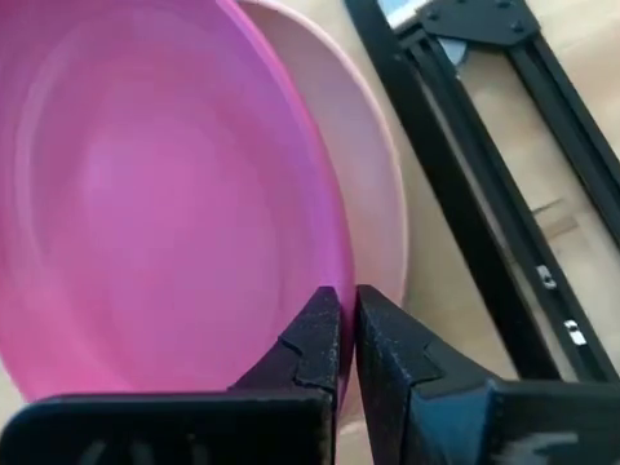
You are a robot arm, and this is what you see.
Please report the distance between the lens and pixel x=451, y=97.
About 29 centimeters
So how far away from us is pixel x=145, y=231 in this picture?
About 17 centimeters
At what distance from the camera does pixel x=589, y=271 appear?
About 27 centimeters
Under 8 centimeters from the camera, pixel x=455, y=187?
No
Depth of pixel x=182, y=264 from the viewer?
About 16 centimeters
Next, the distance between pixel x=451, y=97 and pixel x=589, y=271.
About 15 centimeters
